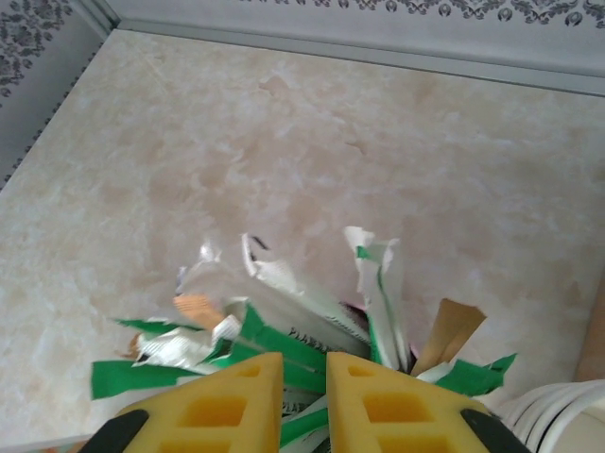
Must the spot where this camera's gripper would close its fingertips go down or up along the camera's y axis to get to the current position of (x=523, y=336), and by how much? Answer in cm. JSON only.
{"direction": "down", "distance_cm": 5.2}

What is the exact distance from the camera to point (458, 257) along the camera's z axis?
0.339m

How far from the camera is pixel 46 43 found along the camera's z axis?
0.623 m

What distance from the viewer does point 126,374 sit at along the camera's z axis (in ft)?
0.496

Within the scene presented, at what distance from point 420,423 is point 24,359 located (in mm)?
532

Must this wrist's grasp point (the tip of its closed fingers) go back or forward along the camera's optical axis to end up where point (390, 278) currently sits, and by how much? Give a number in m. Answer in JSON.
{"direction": "forward", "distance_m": 0.038}

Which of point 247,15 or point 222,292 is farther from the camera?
point 247,15

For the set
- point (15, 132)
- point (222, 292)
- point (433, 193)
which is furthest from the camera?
point (15, 132)

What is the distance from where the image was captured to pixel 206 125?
49.2 centimetres

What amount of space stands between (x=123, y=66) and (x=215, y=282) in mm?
587

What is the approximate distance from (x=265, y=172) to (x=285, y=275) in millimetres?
318

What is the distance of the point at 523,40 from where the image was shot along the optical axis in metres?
0.384

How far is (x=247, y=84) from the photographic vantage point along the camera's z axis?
0.498m

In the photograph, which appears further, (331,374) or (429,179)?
(429,179)

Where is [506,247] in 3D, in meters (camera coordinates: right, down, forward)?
(0.182, 0.015, 0.330)

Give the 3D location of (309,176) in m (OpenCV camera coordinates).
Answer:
(0.008, -0.061, 0.417)

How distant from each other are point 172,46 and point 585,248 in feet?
1.961

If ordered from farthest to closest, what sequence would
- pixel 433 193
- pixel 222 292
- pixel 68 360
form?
pixel 68 360 → pixel 433 193 → pixel 222 292

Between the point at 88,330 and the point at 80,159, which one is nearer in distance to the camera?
the point at 88,330

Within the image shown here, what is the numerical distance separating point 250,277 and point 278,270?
18 mm

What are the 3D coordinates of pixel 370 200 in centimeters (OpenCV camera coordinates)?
(7.0, -3.1, 38.5)

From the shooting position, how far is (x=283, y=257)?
39.0cm

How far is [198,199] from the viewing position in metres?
0.450

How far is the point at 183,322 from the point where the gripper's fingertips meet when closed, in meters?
0.073

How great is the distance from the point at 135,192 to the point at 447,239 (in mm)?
384

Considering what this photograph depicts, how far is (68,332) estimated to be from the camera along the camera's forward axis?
43.5cm

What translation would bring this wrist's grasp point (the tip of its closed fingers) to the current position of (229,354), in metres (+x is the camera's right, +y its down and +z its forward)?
(-0.026, 0.008, 0.036)
